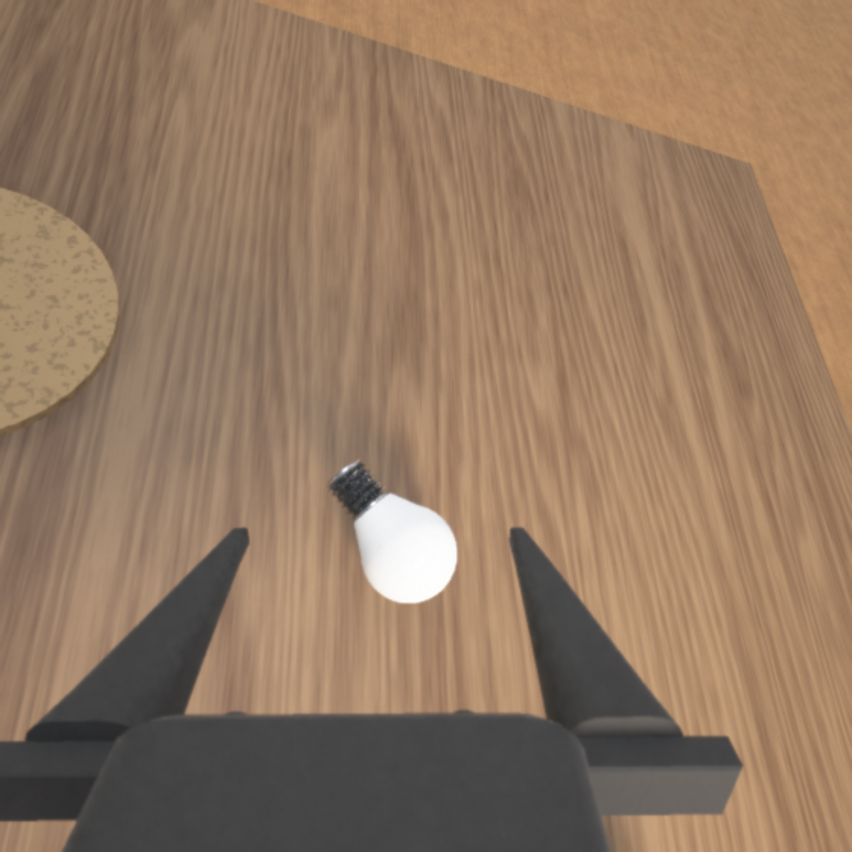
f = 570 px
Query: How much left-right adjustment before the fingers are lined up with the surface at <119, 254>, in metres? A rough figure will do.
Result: Best guess: 0.09 m left.
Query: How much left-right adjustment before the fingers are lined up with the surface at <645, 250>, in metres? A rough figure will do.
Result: Best guess: 0.13 m right.
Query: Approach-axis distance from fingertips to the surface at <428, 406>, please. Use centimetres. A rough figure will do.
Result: 7 cm in the pointing direction.
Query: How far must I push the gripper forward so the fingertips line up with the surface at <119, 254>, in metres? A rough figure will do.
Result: 0.08 m.
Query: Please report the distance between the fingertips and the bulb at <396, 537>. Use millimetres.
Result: My estimate: 6 mm.
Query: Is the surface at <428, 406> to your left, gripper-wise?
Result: no
